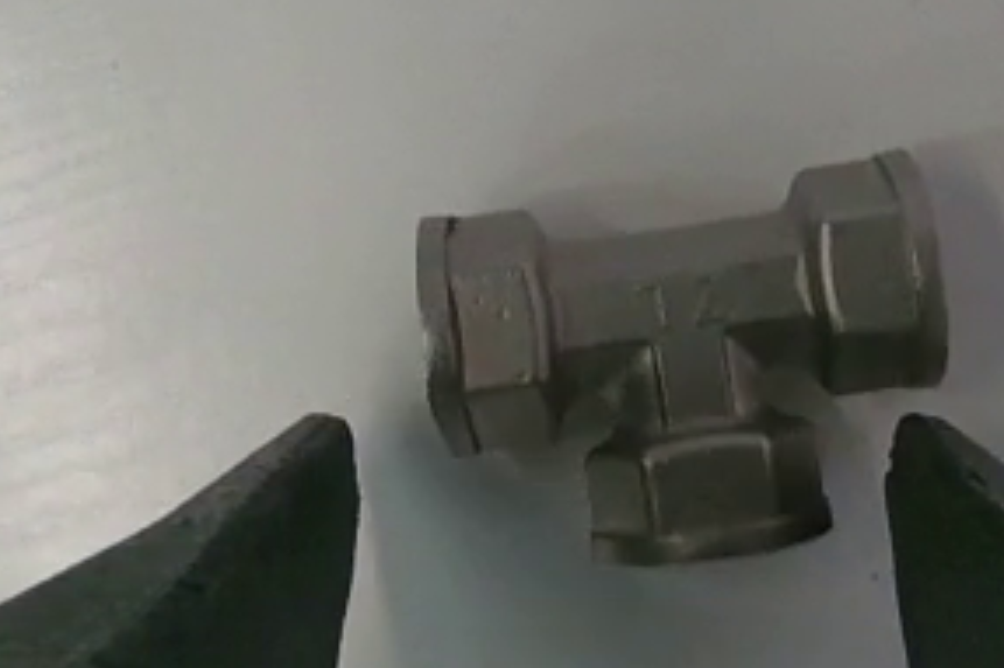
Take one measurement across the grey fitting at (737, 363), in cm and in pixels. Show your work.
Actual size ≈ 5.5 cm
Endpoints: (430, 408), (946, 334)
Size in pixels = √((946 − 430)² + (408 − 334)²) = 521 px
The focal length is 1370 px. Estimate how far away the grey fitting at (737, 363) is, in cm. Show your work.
Depth = focal length × actual size ÷ size in pixels = 1370 × 5.5 ÷ 521 = 14.5 cm
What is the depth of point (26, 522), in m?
0.161
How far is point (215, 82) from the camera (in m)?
0.163
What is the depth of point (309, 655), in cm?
12.9
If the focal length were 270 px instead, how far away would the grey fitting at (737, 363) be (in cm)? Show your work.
Depth = focal length × actual size ÷ size in pixels = 270 × 5.5 ÷ 521 = 2.9 cm
